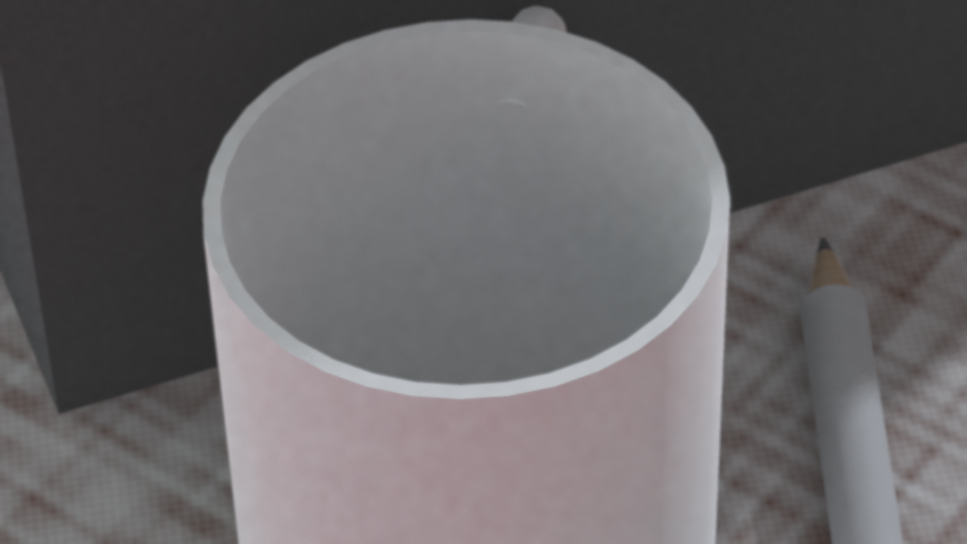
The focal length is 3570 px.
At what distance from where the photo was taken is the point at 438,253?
0.694 m

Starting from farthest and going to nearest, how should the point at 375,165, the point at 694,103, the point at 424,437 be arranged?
the point at 694,103 > the point at 375,165 > the point at 424,437

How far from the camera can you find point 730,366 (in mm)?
737

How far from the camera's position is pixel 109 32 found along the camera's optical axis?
0.664 m

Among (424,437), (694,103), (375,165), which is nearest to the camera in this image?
(424,437)

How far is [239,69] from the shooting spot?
683 millimetres

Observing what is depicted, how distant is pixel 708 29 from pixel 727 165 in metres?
0.042

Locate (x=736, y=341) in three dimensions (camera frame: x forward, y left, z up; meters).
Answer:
(0.742, -0.053, -0.015)

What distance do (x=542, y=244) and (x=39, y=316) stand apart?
0.342 feet

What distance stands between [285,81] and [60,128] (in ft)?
0.183

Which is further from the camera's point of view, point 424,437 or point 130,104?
point 130,104

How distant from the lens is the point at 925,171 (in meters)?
0.774

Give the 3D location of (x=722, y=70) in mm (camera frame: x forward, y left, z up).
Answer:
(734, -49, 41)

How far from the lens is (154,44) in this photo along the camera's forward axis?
0.670 metres

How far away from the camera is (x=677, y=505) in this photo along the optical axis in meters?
0.641

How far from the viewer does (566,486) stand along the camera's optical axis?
61.2 centimetres

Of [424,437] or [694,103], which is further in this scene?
[694,103]

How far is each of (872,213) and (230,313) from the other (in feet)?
0.661

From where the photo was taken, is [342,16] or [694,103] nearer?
[342,16]

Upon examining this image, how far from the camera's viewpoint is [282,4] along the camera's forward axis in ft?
2.217

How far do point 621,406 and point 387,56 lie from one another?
8.8 centimetres

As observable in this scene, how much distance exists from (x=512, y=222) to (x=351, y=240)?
0.031 meters

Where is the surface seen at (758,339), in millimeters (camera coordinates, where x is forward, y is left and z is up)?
(742, -57, -14)
